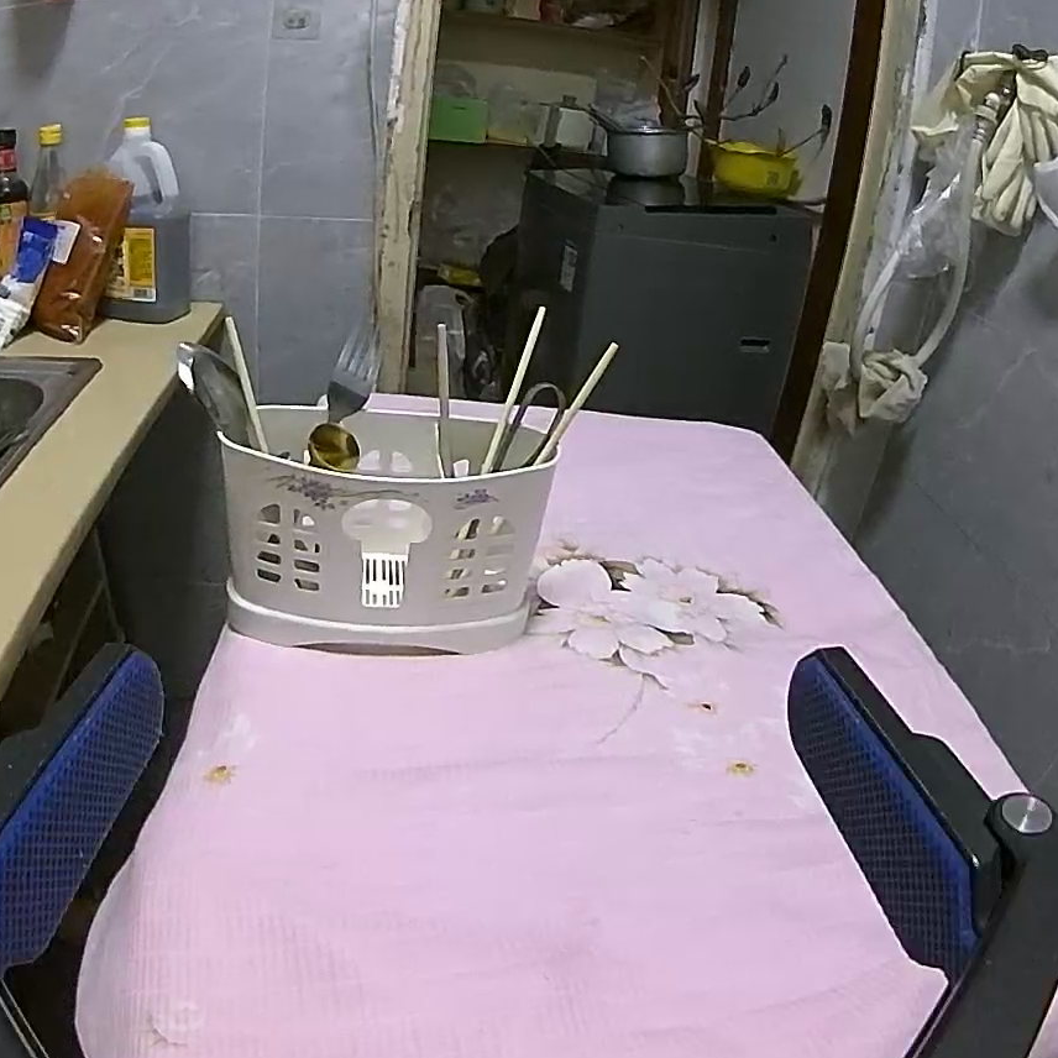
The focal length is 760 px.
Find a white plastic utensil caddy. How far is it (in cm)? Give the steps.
Position in the image: (396, 553)
Opposite edges: (228, 522), (539, 536)
Size in the image = sqrt((539 - 228)^2 + (536 - 522)^2) = 311 px
True size ≈ 17.4 cm
Depth = focal length * true size / size in the image = 760 * 17.4 / 311 = 42.5 cm
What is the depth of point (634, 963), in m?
0.260
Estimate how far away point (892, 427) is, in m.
1.141
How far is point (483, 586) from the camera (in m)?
0.432
